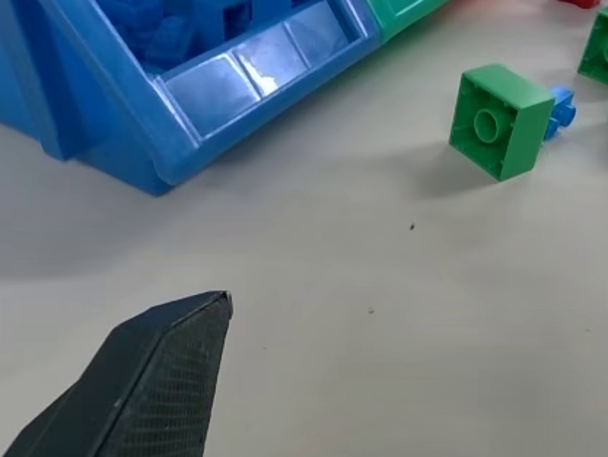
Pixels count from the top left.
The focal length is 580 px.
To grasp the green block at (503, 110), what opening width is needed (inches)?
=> Something like 1.4 inches.
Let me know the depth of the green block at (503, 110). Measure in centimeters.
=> Its depth is about 21.1 centimeters.
